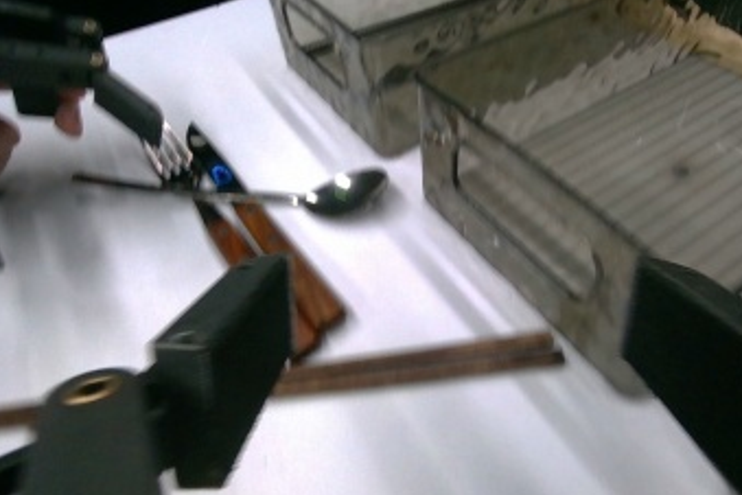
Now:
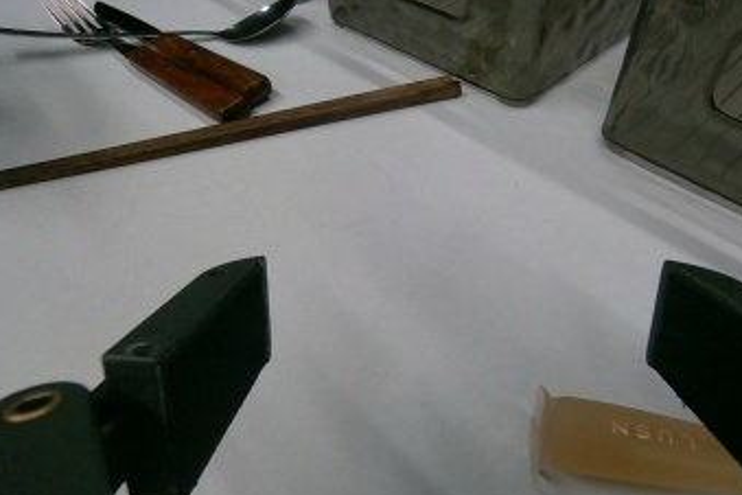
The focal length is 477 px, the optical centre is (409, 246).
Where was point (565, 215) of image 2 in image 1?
out of view
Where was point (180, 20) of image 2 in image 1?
[268, 173]
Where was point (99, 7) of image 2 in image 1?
[192, 137]
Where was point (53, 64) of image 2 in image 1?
[138, 217]
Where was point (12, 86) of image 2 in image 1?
[96, 244]
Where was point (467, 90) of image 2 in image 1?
[567, 354]
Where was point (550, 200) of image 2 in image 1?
out of view
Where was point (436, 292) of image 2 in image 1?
out of view
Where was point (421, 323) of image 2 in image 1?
out of view
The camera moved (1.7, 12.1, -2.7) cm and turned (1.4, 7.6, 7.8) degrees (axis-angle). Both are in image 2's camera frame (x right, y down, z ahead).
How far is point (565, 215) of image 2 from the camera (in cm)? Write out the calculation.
Same point in image 1: out of view, so can't triangulate
Estimated depth: about 17.9 cm
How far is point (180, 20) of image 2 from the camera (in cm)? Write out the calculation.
Same point in image 1: (268, 173)
Lens distortion: small
With the camera's turn undone = (268, 173) rotated by (-1.4, -7.6, -7.8) degrees = (188, 207)
Shift in y = 207 - 20 = 187 px
Pixels from centre = 207 - 246 = -39 px
Depth = (focal length * move down - pixels from centre * move ahead) / shift = (477 * 12.1 - (-39) * (-2.7)) / 187 = (5771.7 - 105.3) / 187 = 5666.4 / 187 = 30.3 cm
